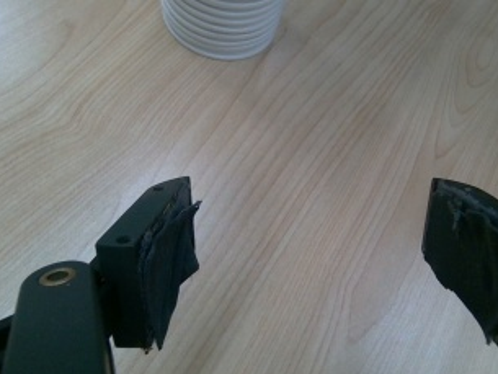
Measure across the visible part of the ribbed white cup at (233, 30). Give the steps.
Real span ≈ 6.3 cm
Edges: (168, 30), (275, 30)
Span in pixels = 275 − 168 = 107 px
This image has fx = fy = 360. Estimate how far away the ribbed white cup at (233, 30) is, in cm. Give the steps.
Depth = focal length × real span / span in pixels = 360 × 6.3 / 107 = 21.2 cm
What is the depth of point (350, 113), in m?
0.222
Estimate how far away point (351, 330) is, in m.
0.172
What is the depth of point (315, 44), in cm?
23.8
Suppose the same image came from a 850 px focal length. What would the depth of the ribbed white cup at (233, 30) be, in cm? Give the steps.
Depth = focal length × real span / span in pixels = 850 × 6.3 / 107 = 50.0 cm
